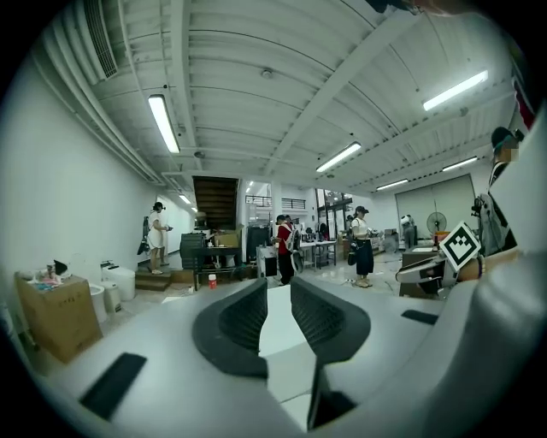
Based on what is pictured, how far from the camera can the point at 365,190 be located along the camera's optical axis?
4.681m

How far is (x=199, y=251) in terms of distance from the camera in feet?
7.259

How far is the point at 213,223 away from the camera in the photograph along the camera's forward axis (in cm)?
413.7

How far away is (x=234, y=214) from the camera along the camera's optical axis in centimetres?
433.6

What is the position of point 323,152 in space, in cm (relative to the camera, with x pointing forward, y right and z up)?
(265.1, 108.3, 145.0)

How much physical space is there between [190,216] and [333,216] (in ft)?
19.553

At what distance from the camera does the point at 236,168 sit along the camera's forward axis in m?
3.136

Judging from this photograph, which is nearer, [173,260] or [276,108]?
[276,108]

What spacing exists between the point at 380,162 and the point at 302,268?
345.2 centimetres

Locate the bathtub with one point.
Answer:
(122, 279)

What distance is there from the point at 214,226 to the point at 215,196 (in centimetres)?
103.5

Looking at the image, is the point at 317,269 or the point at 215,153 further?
the point at 317,269

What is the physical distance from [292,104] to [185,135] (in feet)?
6.207

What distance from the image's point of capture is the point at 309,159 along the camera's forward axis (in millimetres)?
2960

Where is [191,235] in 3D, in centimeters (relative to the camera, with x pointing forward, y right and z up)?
(268.3, -196.9, -44.2)

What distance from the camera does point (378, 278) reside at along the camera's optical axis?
7.259 ft

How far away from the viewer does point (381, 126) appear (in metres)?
1.627

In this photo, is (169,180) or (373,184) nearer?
(169,180)
